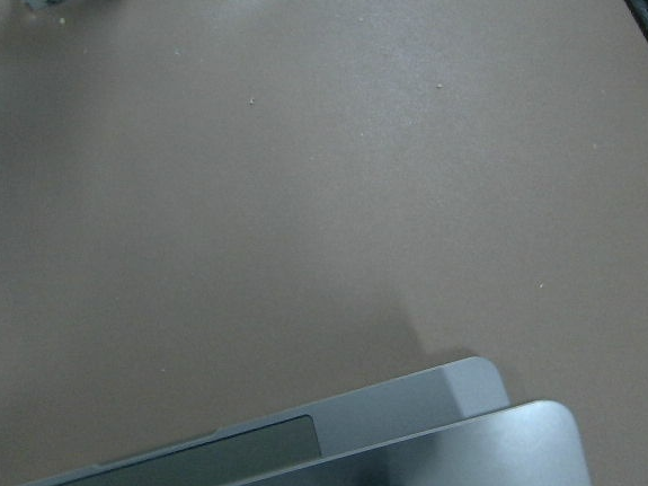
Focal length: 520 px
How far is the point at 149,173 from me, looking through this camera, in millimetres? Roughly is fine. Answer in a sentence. From where the picture was taken, the point at 149,173 is about 270 mm away.
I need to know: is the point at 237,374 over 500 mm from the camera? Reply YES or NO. NO
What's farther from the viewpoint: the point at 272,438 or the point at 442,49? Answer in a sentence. Between the point at 442,49 and the point at 272,438, the one that lies farther from the camera is the point at 442,49.
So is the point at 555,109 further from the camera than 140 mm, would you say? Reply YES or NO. YES
